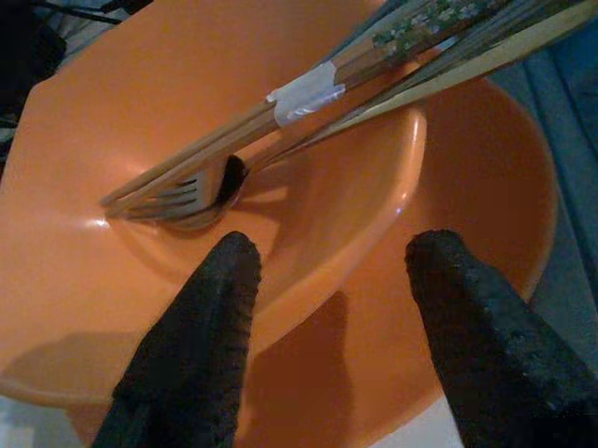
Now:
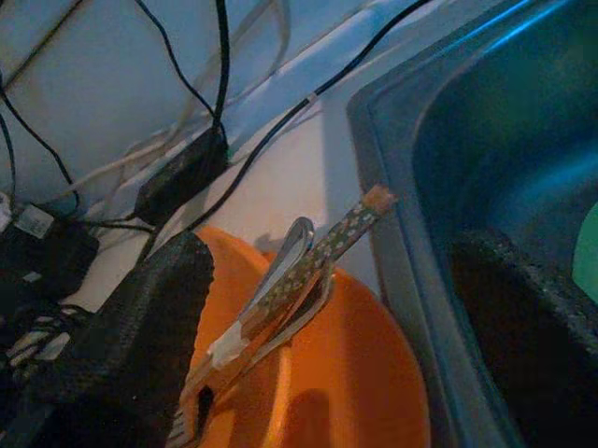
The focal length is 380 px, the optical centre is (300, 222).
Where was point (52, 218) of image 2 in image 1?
out of view
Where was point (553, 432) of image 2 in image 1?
on the gripper
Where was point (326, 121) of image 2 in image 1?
out of view
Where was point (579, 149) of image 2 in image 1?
out of view
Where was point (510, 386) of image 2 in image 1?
on the gripper
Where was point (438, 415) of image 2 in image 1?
[569, 208]
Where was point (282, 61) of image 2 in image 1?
out of view
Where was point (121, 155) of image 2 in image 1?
out of view
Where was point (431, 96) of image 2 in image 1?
out of view
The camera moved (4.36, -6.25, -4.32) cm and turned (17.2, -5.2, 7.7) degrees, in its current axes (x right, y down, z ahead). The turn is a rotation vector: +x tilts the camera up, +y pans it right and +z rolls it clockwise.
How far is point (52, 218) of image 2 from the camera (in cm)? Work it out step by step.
In image 1: out of view, so can't triangulate
Depth ≈ 49.2 cm
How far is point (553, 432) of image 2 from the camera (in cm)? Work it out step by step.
In image 1: it moves with the camera, so can't triangulate
Depth ≈ 6.6 cm
